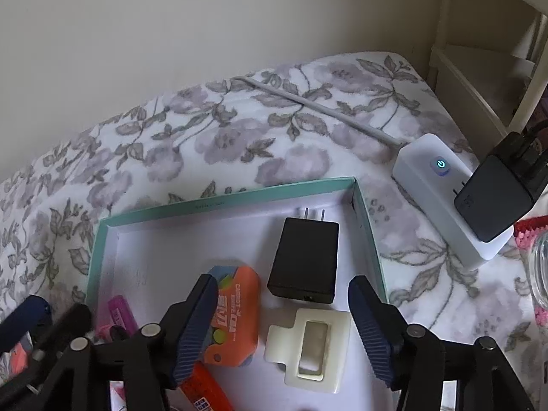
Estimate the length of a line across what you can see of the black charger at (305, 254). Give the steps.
Actual span ≈ 3.9 cm
Endpoints: (276, 250), (337, 259)
Apparent span = √((337 − 276)² + (259 − 250)²) = 62 px
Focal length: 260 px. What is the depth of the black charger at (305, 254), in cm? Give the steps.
Distance from the camera = focal length × actual span ÷ apparent span = 260 × 3.9 ÷ 62 = 16.4 cm
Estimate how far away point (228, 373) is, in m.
0.156
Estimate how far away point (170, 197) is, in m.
0.239
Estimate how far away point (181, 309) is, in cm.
8.4
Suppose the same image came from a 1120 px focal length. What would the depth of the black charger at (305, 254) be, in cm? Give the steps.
Distance from the camera = focal length × actual span ÷ apparent span = 1120 × 3.9 ÷ 62 = 70.5 cm
